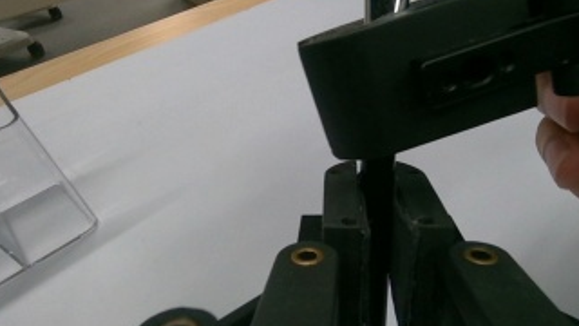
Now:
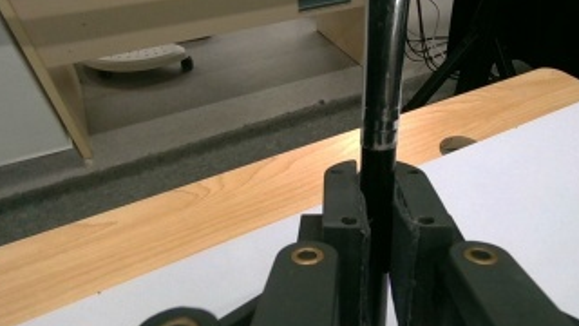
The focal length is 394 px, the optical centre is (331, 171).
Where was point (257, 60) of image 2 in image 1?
[117, 35]
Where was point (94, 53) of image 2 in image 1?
out of view
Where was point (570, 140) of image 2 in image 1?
[293, 12]
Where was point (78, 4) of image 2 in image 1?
out of view
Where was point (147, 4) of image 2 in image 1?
out of view
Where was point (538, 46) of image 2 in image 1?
out of view
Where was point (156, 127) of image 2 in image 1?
hidden
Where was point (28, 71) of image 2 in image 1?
out of view
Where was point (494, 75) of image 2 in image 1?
hidden
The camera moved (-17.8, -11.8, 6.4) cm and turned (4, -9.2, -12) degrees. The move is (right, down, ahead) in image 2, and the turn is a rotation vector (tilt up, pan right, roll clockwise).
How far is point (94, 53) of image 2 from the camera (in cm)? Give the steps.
Same point in image 1: out of view, so can't triangulate
Depth ≈ 113.3 cm
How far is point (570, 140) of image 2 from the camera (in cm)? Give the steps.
Same point in image 1: (293, 12)
Lens distortion: small
With the camera's turn undone = (293, 12) rotated by (-4, 9.2, 12) degrees = (386, 45)
Shift in x = 386 - 570 = -184 px
Pixels from centre = 386 - 331 = 55 px
Depth = (focal length × move right - pixels from centre × move ahead) / shift = (394 × (-17.8) - 55 × 6.4) / (-184) = (-7013.2 - 352) / (-184) = -7365.2 / (-184) = 40.0 cm
